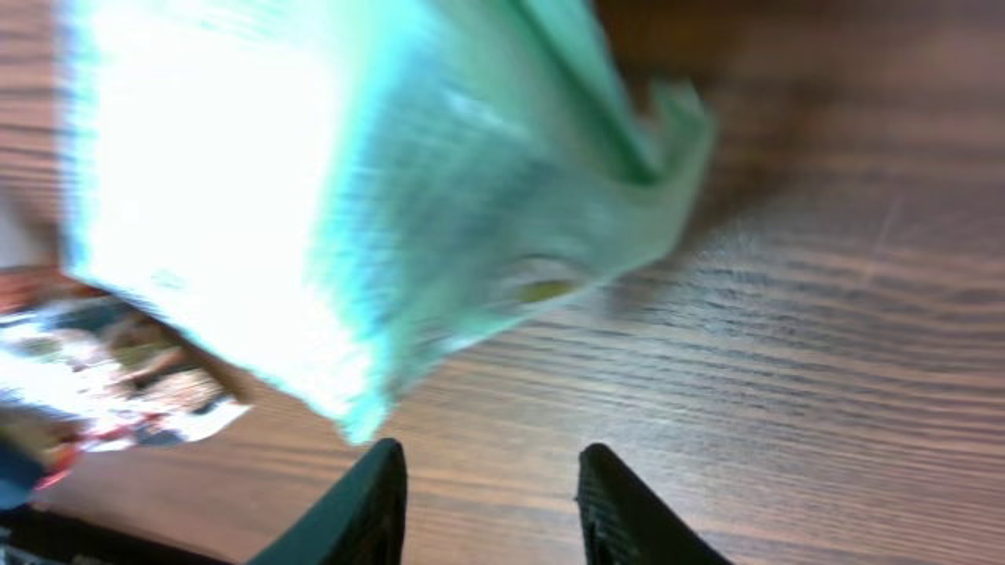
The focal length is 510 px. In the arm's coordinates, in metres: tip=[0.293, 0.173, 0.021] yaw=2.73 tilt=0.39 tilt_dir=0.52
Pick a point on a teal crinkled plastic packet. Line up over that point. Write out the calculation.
Teal crinkled plastic packet: pixel (497, 181)
Going straight down, the gripper lands at: (529, 350)
Error right in the picture ≈ -0.004 m
Error up in the picture ≈ 0.052 m
Picture right, in the arm's axes = (cos(yaw), sin(yaw)) = (cos(2.73), sin(2.73)) = (-0.916, 0.400)
Picture up, in the arm's axes = (-sin(yaw), cos(yaw)) = (-0.400, -0.916)
Move = error right × picture right + error up × picture up = -0.004 × (-0.916, 0.400) + 0.052 × (-0.400, -0.916) = (-0.017, -0.049) m
New position = tip + move = (0.293, 0.173) + (-0.017, -0.049) = (0.276, 0.124) m
Length of the move = √((-0.017)² + (-0.049)²) = 0.052 m
Lined up to begin with (within 0.02 m)? 0.052 ≥ 0.02, so no
